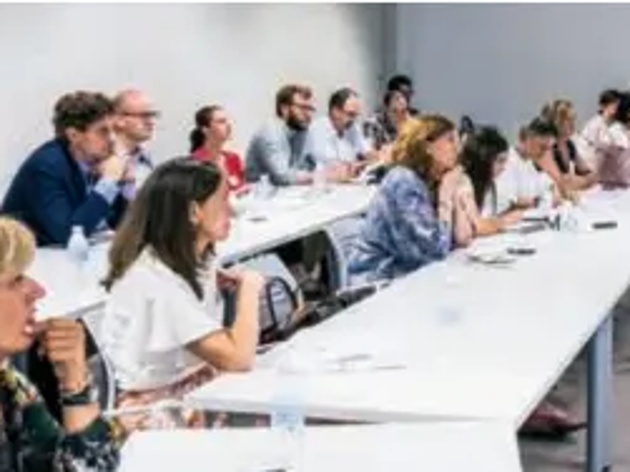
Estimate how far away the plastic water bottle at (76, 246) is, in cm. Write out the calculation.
Endpoints: (83, 226), (75, 262)
Actual size ~ 12.0 cm
Size in the image = sqrt((83 - 75)**2 + (262 - 226)**2) = 37 px
Focal length ~ 1440 px
Distance from the camera = focal length * actual size / size in the image = 1440 * 12.0 / 37 = 467.0 cm
